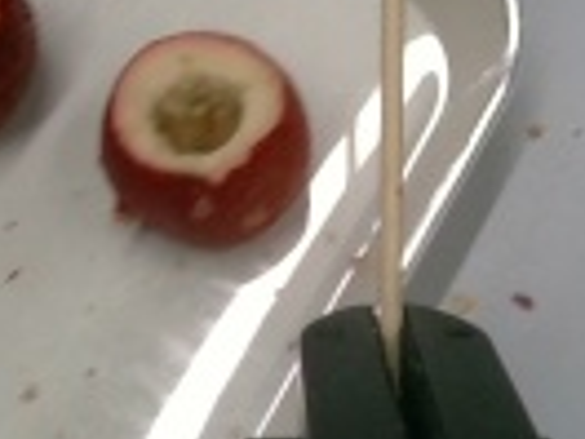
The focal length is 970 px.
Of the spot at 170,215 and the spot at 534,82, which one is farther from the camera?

The farther one is the spot at 534,82.

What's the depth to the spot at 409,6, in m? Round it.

Roughly 0.17 m from the viewpoint.

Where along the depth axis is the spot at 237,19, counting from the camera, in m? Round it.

It's about 0.17 m away.

